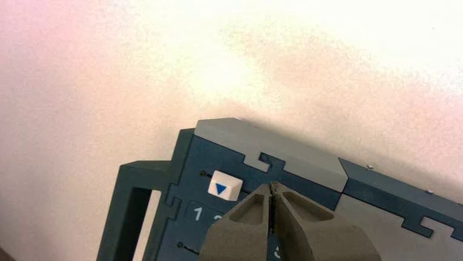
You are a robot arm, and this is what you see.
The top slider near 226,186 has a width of 19mm.
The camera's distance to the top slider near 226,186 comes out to 158mm.
